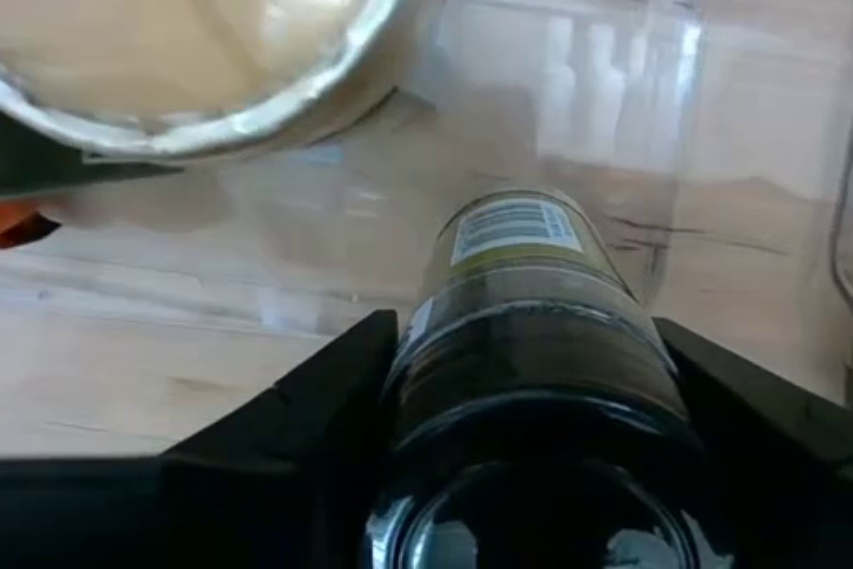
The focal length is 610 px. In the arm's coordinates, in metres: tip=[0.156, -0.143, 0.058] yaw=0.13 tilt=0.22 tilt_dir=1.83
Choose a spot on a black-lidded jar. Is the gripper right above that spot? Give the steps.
Black-lidded jar: at (549, 473)
Going straight down, the gripper lands at: (524, 341)
Offset right in the picture ≈ 0.000 m
Offset up in the picture ≈ 0.001 m
Picture right, in the arm's axes = (cos(yaw), sin(yaw)) = (cos(0.13), sin(0.13)) = (0.992, 0.130)
Picture up, in the arm's axes = (-sin(yaw), cos(yaw)) = (-0.130, 0.992)
Move = offset right × picture right + offset up × picture up = 0.000 × (0.992, 0.130) + 0.001 × (-0.130, 0.992) = (0.000, 0.001) m
Goal = tip + move = (0.156, -0.143) + (0.000, 0.001) = (0.156, -0.142) m
Distance to move = √(0.000² + 0.001²) = 0.001 m
Lined up (within 0.02 m)? 0.001 < 0.02, so yes
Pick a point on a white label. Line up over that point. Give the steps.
White label: at (512, 223)
Going straight down, the gripper lands at: (524, 341)
Offset right in the picture ≈ -0.001 m
Offset up in the picture ≈ 0.020 m
Picture right, in the arm's axes = (cos(yaw), sin(yaw)) = (cos(0.13), sin(0.13)) = (0.992, 0.130)
Picture up, in the arm's axes = (-sin(yaw), cos(yaw)) = (-0.130, 0.992)
Move = offset right × picture right + offset up × picture up = -0.001 × (0.992, 0.130) + 0.020 × (-0.130, 0.992) = (-0.004, 0.020) m
Goal = tip + move = (0.156, -0.143) + (-0.004, 0.020) = (0.152, -0.123) m
Distance to move = √((-0.004)² + 0.020²) = 0.02040 m
Lined up before the move (within 0.02 m)? 0.02040 ≥ 0.02, so no
